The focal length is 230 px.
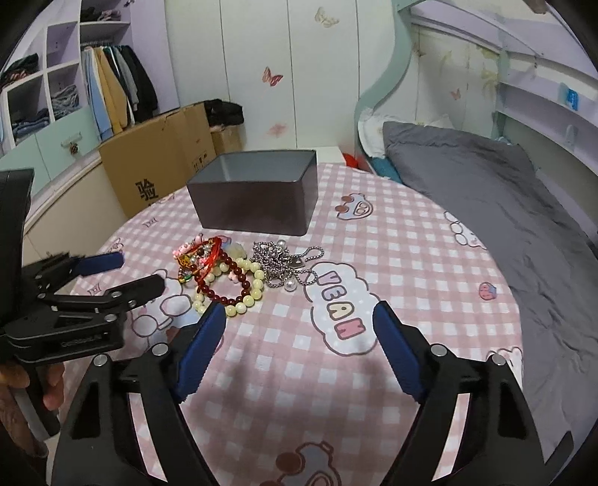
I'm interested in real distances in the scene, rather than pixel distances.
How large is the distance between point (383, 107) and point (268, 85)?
0.714 metres

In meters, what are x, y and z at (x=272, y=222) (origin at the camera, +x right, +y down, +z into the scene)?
(-0.028, -0.023, 0.252)

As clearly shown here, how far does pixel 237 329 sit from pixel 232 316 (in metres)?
0.014

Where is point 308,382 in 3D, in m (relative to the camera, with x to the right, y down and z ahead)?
(0.007, 0.095, 0.138)

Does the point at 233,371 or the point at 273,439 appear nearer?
the point at 273,439

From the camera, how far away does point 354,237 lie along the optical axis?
24.6 cm

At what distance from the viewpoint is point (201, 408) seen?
0.123 m

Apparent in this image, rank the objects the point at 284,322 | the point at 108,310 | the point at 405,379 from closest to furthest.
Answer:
the point at 405,379, the point at 108,310, the point at 284,322

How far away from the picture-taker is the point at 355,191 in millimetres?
320

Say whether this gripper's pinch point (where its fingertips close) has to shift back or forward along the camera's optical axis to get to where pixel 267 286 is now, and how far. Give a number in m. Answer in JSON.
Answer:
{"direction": "forward", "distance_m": 0.078}

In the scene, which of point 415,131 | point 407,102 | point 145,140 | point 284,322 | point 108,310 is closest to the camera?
point 108,310

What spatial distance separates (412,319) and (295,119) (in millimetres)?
1394

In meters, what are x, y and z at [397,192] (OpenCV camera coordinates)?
(0.146, -0.075, 0.314)

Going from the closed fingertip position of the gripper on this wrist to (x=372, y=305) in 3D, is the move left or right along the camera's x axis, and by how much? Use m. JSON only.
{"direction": "right", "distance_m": 0.061}

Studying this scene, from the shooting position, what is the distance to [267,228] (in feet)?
0.850

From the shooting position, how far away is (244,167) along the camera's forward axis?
0.264 meters

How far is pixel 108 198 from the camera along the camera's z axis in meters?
0.782

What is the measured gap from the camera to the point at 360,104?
1178 millimetres

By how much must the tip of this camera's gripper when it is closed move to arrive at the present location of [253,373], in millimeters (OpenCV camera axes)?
(-33, 57, 16)

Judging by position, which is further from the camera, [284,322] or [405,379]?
[284,322]

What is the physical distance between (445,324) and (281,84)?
141.7cm

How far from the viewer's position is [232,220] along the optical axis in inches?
10.36

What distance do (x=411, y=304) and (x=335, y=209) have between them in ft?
0.511

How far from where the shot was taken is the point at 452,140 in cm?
95.2

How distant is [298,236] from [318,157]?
109.5cm

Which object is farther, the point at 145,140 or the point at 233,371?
the point at 145,140

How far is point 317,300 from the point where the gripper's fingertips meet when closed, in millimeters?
65
